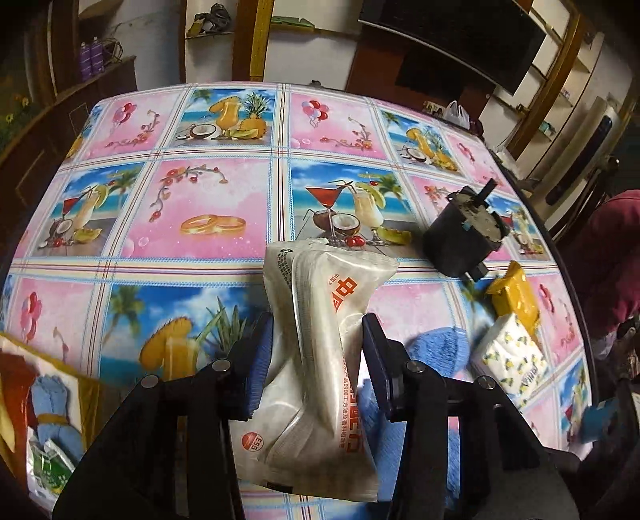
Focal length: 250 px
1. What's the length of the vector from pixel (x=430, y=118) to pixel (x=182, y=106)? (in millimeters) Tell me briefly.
A string stretched from pixel (x=430, y=118) to pixel (x=182, y=106) would measure 427 mm.
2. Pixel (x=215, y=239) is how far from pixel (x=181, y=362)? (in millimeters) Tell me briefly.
From pixel (x=181, y=362) to pixel (x=215, y=239) it is 94 mm.
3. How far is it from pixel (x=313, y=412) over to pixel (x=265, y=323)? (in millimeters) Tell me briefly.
Going straight from pixel (x=313, y=412) to pixel (x=265, y=323) covers 43 mm.
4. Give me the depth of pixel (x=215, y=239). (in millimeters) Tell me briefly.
The z-distance from the camera to pixel (x=215, y=239) is 176 mm.
